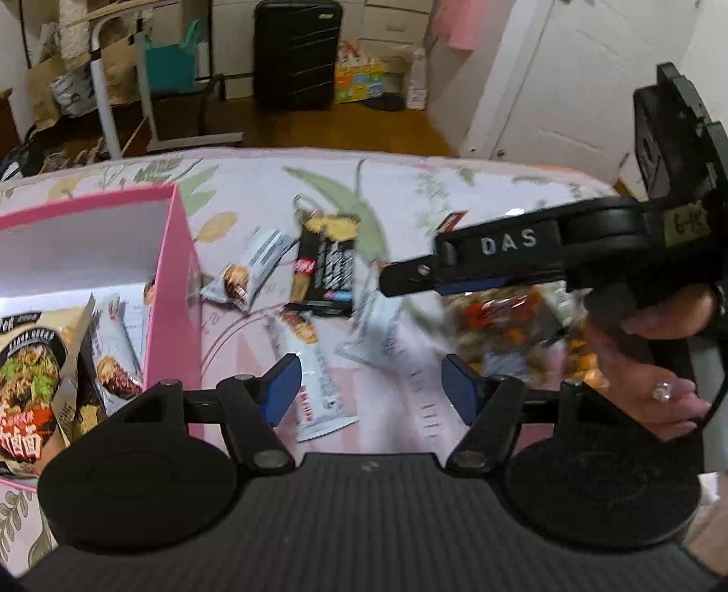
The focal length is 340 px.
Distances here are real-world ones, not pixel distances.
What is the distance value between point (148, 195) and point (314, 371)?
174 mm

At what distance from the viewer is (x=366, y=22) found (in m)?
1.28

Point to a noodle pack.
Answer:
[27, 364]

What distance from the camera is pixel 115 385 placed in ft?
0.61

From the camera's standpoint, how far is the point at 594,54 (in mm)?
893

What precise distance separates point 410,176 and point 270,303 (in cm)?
25.1

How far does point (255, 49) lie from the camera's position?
111.1 centimetres

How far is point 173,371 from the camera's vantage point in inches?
6.38

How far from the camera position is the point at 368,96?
60.17 inches

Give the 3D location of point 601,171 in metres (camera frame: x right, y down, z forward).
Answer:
(1.205, -0.564, 1.389)

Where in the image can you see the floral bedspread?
[478,182]

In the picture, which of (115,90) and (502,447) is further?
(115,90)

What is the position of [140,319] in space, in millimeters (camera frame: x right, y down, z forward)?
(-196, 34, 245)

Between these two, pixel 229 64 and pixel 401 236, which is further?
pixel 229 64

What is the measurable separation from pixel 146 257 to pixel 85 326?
0.08m

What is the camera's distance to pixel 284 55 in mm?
1142

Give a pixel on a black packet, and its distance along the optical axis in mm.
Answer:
(326, 269), 295 mm

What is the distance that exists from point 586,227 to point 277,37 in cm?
142.7

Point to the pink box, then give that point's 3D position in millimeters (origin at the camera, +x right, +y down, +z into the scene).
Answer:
(175, 292), at (-118, 7, 185)

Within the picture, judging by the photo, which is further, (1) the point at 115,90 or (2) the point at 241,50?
(2) the point at 241,50

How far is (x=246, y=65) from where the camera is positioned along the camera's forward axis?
49.93 inches
